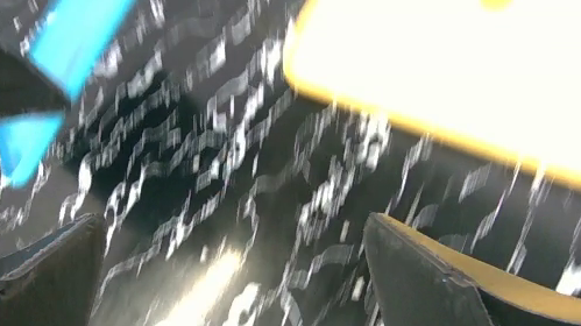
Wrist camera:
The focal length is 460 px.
Q1. If the lid were slid sideways to the farther side edge of the photo, which edge would it reach, left or right?
A1. Right

Q2. To put the lid dead centre, is aiming the camera a bit more to the left the correct fix?
A2. Yes

Q3. After exchanging the two side halves of this picture, would the right half contain the part of the tray at (420, 79)?
A3. No

